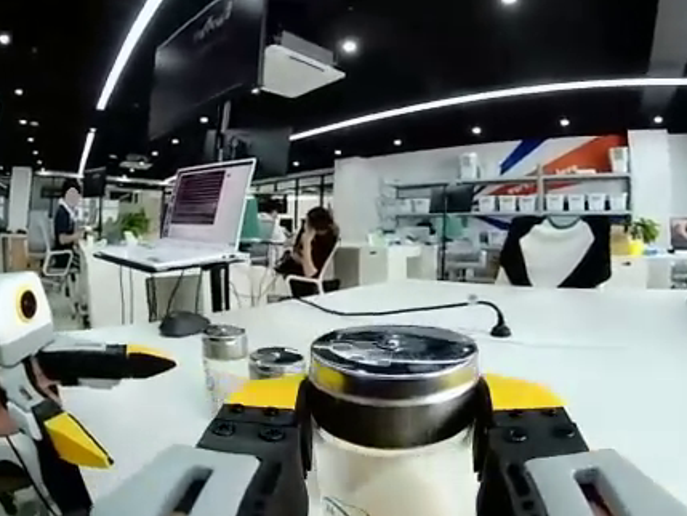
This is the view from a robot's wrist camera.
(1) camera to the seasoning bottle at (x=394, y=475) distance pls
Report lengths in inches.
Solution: 3.3
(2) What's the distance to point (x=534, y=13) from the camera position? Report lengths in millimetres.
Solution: 2085
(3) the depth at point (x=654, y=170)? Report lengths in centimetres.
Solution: 305.1
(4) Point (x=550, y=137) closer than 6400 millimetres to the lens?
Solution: yes
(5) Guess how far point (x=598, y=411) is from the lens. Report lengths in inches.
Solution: 9.6
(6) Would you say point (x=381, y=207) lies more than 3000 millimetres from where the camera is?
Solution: yes
